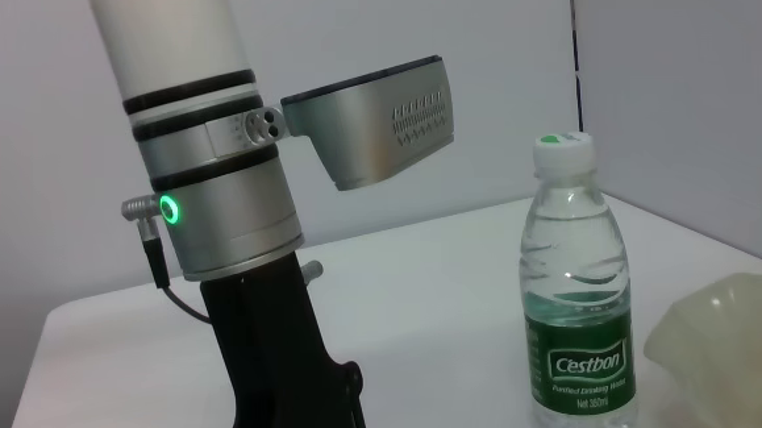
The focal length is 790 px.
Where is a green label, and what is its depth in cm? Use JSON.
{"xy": [583, 365], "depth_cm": 43.0}
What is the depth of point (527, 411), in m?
0.505
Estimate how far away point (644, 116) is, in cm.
81.4
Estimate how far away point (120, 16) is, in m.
0.311
